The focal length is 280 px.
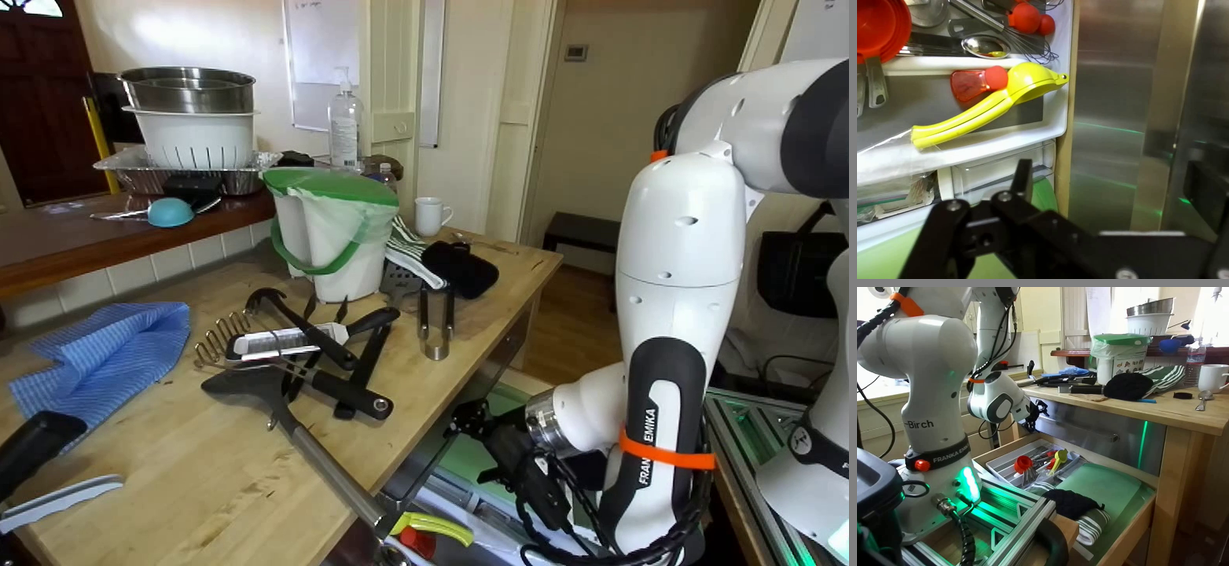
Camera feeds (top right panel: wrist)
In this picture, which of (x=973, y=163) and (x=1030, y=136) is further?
(x=1030, y=136)

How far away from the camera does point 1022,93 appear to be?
1.291 ft

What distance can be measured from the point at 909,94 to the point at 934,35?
79 millimetres

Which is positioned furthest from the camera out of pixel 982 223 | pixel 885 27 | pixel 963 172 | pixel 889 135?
pixel 963 172

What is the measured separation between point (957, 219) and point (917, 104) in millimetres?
298

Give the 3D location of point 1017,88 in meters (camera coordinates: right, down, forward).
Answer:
(-0.035, -0.071, 0.395)

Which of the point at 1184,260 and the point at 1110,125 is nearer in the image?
the point at 1184,260

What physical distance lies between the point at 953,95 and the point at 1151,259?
0.354 metres

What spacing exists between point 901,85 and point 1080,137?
28.3cm

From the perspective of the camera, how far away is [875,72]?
0.954 feet

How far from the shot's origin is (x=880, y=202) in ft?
1.108

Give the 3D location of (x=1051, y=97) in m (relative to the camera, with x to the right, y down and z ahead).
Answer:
(0.015, -0.073, 0.491)

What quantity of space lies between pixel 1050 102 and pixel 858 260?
34.1 centimetres

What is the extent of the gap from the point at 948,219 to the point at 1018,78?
0.318 m

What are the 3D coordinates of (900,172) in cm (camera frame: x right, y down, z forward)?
(-16.3, 3.8, 33.3)

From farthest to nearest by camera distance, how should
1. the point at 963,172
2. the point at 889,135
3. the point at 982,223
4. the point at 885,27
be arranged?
the point at 963,172, the point at 889,135, the point at 885,27, the point at 982,223

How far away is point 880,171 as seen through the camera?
320mm

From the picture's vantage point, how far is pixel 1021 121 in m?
0.474

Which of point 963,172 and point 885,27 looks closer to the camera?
point 885,27

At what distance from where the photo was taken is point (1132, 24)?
434 millimetres

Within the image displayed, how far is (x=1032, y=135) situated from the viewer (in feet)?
1.523

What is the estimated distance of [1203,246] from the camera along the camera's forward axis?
8.9cm

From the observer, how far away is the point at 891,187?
13.26 inches
